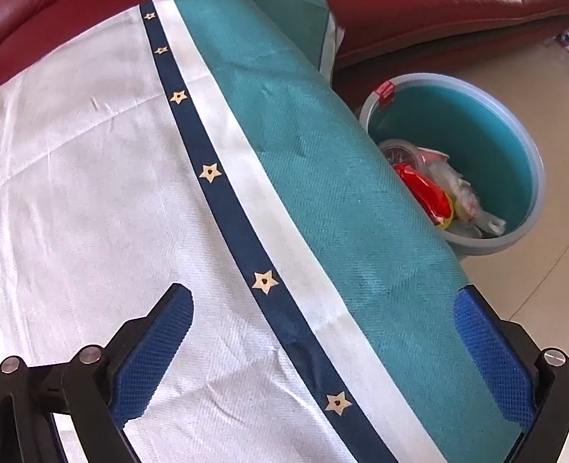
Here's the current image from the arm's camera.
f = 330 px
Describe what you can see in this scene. A cloth with white and teal areas and a dark blue stripe of stars covers a surface that fills most of the view. Beyond its edge, a round bin holding some trash sits on a tiled floor, with dark red, leather-like furniture behind. Two gripper fingers with blue pads reach in from the lower corners.
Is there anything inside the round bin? Yes, there are some discarded items at the bottom of it.
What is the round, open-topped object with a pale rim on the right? It is a plastic bin that looks like a trash can.
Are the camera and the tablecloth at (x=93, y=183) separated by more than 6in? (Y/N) Y
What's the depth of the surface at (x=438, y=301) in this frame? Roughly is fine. The surface at (x=438, y=301) sits about 8in away.
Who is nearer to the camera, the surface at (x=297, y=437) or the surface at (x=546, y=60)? The surface at (x=297, y=437), by the look of it.
